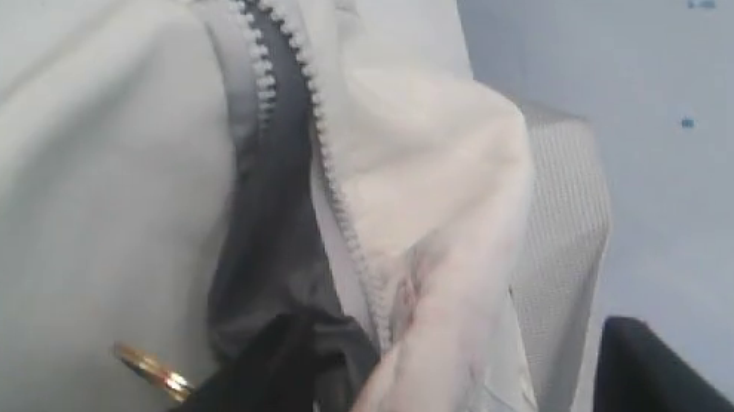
measured depth of the bag at (441, 184): 19 cm
